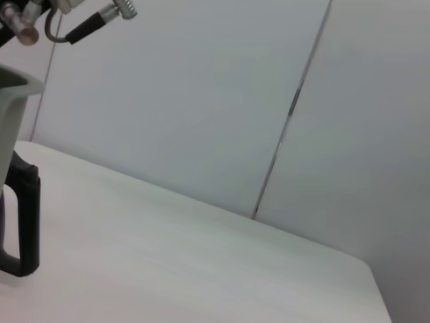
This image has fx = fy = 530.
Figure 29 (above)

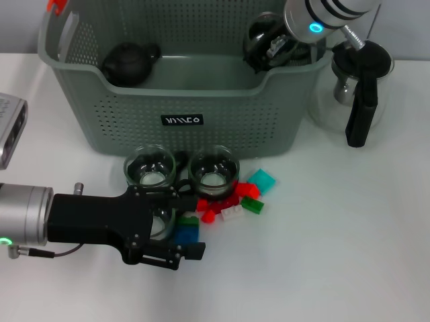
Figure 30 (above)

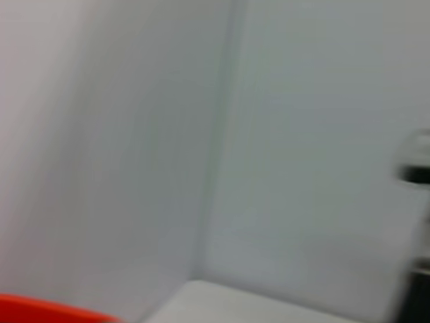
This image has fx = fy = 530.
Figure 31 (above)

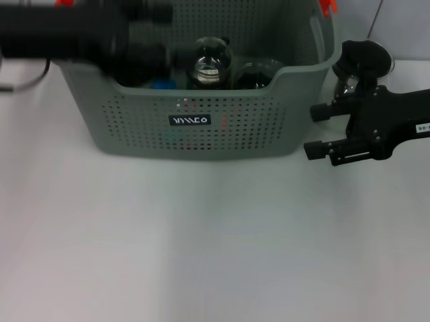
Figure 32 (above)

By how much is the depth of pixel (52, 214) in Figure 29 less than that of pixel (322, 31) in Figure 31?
7.3 inches

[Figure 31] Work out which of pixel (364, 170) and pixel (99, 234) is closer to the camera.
Pixel (99, 234)

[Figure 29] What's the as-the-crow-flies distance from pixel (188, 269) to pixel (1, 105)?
~14.3 inches

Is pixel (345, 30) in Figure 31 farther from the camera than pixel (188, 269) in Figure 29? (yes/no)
Yes

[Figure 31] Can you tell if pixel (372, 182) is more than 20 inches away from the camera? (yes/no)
Yes

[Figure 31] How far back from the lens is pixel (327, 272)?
~33.6 inches

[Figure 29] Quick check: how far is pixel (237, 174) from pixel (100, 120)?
~9.3 inches

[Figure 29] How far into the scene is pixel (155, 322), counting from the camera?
~18.3 inches

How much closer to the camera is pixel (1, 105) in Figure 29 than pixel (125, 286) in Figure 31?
19.2 inches

